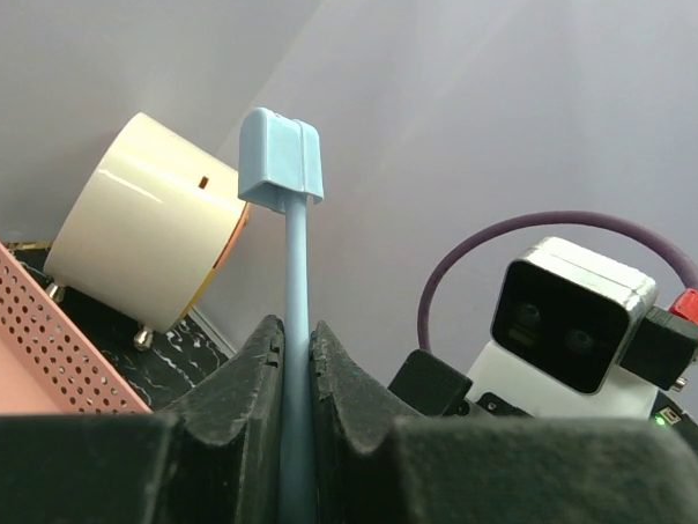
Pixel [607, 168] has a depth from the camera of 65.9 cm.
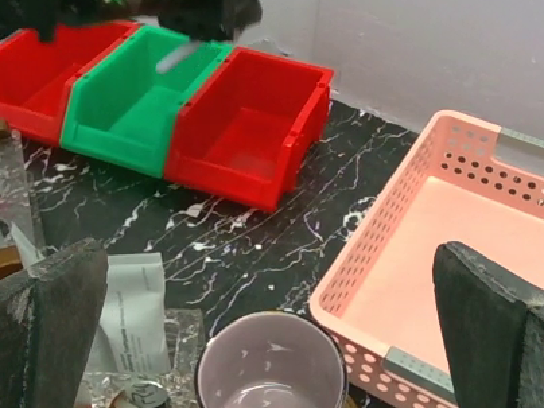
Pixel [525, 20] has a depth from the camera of 56.7 cm.
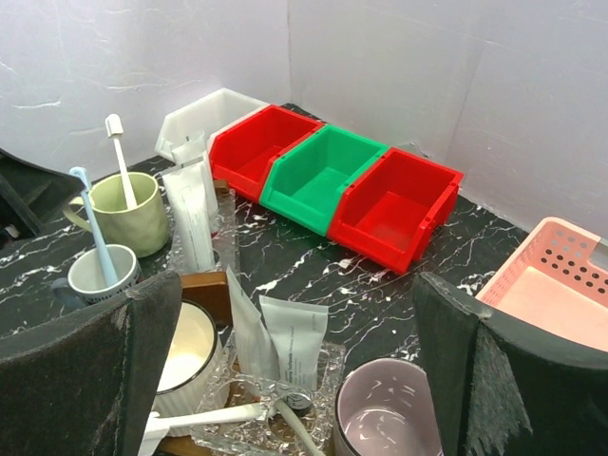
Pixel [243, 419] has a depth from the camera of 30.2 cm.
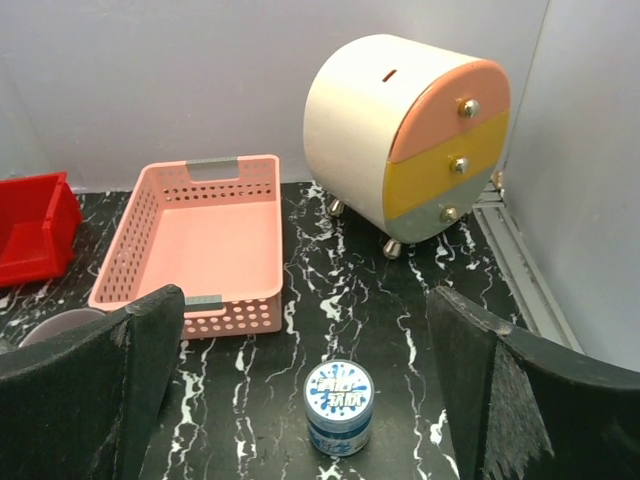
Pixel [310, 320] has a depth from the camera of 54.0 cm.
